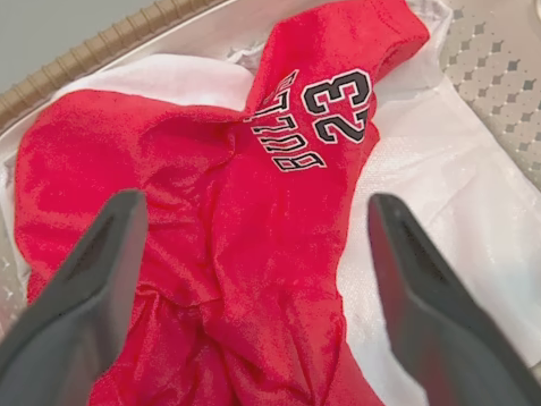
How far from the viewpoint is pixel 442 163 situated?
33.3 centimetres

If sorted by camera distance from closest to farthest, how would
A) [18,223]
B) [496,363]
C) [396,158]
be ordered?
[496,363]
[18,223]
[396,158]

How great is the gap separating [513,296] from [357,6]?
0.563 ft

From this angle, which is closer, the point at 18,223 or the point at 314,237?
the point at 18,223

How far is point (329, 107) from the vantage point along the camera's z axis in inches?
10.16

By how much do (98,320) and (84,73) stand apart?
6.72 inches

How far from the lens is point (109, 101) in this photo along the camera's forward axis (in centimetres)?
22.0

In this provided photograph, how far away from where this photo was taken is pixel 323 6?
0.874 feet

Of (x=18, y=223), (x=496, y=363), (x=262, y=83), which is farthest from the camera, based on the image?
(x=262, y=83)

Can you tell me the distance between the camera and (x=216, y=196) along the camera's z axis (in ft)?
0.835

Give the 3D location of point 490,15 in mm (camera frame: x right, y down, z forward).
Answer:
(108, -93, 274)

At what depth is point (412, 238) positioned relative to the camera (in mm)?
94

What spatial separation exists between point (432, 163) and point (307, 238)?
10.6cm

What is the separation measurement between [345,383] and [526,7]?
189 mm

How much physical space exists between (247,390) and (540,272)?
0.174m

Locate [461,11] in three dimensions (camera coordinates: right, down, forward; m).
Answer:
(0.097, -0.098, 0.283)

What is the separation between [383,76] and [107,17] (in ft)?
0.706

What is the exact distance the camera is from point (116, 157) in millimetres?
222

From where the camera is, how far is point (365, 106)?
0.855ft

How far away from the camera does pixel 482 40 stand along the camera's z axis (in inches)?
11.31

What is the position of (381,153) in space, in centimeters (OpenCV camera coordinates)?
(6.6, -3.0, 33.3)

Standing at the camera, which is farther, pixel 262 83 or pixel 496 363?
pixel 262 83

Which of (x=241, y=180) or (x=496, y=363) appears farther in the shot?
(x=241, y=180)
